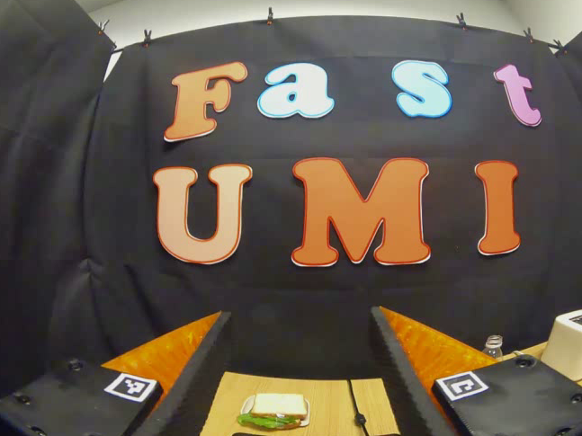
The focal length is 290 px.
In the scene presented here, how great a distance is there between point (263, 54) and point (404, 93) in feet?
1.594

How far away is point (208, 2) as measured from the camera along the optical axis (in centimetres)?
162.7

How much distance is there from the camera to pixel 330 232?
0.656 m

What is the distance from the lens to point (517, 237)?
564 millimetres

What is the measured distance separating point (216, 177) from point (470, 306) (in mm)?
759

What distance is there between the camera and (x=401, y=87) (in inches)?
27.15

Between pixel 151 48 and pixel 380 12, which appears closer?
pixel 151 48

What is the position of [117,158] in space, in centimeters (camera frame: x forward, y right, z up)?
(74.0, -53.6, 18.9)

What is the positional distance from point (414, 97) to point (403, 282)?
56.6cm

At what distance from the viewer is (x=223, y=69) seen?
2.609ft

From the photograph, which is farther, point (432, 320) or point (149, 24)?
point (149, 24)

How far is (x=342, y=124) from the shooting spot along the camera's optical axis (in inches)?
27.34

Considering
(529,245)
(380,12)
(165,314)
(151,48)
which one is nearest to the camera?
(529,245)

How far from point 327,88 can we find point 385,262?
1.818 feet

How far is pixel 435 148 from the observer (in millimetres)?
642

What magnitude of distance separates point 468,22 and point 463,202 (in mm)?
1020

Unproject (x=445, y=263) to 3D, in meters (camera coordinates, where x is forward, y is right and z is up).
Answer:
(0.601, 0.365, -0.135)

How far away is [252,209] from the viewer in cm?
69.2

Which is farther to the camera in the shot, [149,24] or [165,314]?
[149,24]

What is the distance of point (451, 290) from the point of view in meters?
0.595

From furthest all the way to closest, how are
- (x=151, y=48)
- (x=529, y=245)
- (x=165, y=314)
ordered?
(x=151, y=48) → (x=165, y=314) → (x=529, y=245)

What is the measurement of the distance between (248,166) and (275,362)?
59.6 cm

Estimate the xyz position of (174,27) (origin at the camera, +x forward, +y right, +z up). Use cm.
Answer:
(160.1, -94.2, 164.7)
